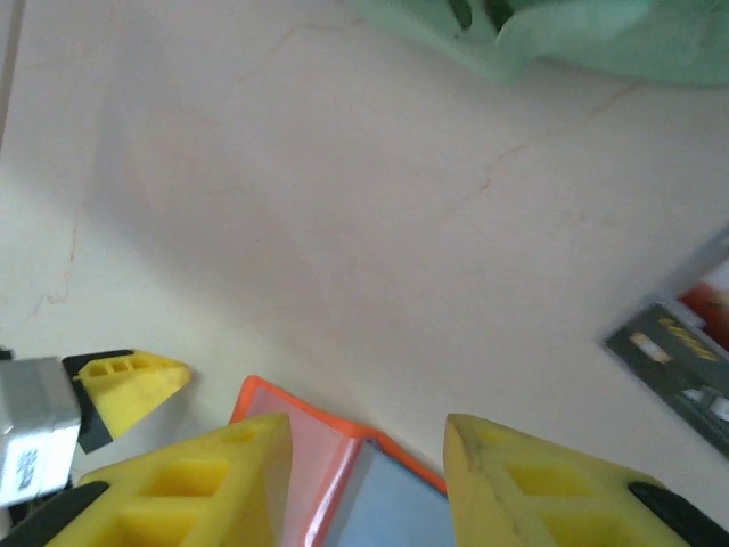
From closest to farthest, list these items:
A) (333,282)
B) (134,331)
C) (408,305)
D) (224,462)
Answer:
(224,462) < (408,305) < (333,282) < (134,331)

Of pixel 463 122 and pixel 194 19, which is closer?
pixel 463 122

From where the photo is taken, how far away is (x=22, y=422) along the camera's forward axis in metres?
0.160

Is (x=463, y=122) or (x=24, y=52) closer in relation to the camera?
(x=463, y=122)

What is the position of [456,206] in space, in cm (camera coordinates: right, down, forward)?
(4.4, -3.1, 21.1)

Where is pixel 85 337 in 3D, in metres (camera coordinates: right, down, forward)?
(-0.243, 0.057, 0.391)

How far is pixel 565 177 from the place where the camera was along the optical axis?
0.186 meters

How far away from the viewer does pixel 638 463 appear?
0.555 feet

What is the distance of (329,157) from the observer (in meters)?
0.251

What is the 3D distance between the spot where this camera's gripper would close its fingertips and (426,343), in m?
0.127

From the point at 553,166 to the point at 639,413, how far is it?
10.3 centimetres

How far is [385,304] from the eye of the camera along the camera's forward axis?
9.08 inches

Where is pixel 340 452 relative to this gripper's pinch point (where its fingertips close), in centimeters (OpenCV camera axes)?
(-1.3, 6.3, 14.6)

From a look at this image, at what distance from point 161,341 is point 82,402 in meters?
0.082

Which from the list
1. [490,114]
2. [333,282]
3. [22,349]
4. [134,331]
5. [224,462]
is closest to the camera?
[224,462]

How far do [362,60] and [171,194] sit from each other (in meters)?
0.177

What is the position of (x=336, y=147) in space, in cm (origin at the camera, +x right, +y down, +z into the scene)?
(-1.4, -7.0, 24.9)

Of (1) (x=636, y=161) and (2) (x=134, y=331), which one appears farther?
(2) (x=134, y=331)

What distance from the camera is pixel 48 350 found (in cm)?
43.0

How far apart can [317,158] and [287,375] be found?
0.128 m

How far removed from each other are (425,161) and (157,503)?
0.627 ft

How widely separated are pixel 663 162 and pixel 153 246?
1.064 ft

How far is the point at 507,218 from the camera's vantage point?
19.8 cm

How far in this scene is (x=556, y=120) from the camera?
0.188m

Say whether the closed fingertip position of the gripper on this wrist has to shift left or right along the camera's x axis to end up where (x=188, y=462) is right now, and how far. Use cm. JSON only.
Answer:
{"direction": "left", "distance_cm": 2.9}

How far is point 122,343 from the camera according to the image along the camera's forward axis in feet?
1.181

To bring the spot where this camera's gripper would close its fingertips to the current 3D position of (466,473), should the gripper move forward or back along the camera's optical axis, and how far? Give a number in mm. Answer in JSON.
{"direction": "back", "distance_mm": 17}
